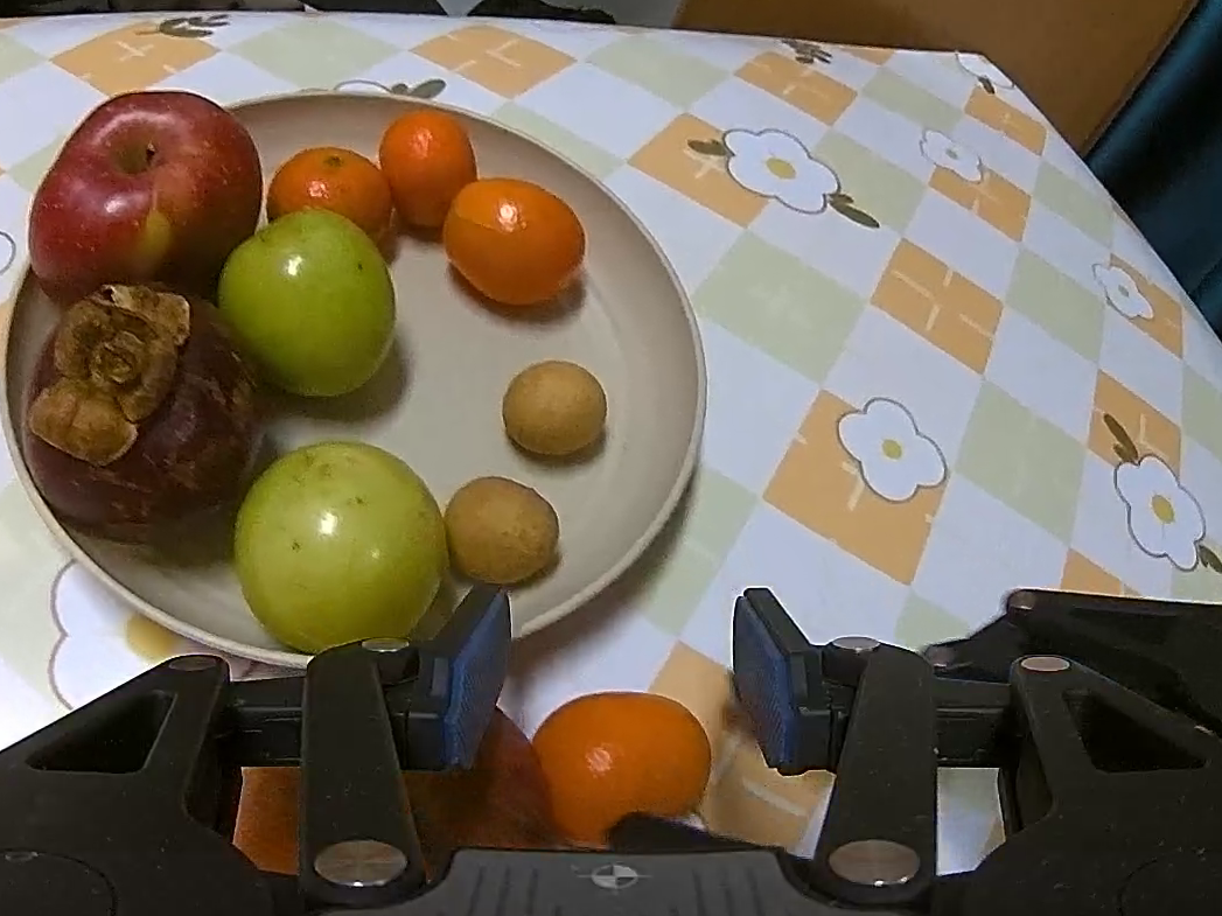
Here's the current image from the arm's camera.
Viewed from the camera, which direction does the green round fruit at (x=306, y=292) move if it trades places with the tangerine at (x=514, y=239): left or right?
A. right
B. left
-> A
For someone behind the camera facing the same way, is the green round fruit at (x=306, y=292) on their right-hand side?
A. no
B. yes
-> A
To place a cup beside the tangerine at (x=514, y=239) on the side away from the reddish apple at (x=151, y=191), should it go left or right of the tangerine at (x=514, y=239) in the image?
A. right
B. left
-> A
